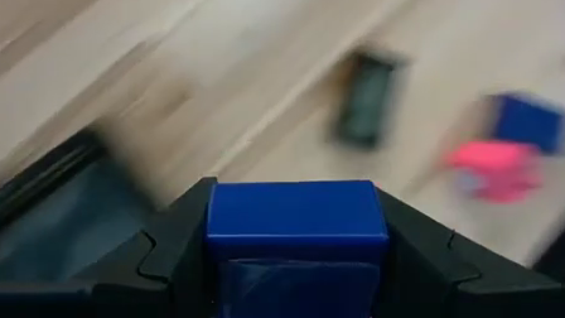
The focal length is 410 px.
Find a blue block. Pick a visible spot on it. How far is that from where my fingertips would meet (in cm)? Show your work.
Where the fingertips would meet: pixel (278, 201), depth ~ 11.0 cm
Blue block: pixel (531, 124), depth ~ 32.2 cm
Ahead = object depth - fingertip depth = 32.2 - 11.0 = 21.2 cm
Right of the fingertips ~ 22.2 cm
Down from the fingertips ~ -2.4 cm
Distance = sqrt(ahead**2 + right**2 + down**2) = sqrt(21.2**2 + 22.2**2 + (-2.4)**2) = 30.8 cm
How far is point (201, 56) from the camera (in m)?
0.260
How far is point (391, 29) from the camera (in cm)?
29.8
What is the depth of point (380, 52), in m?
0.296
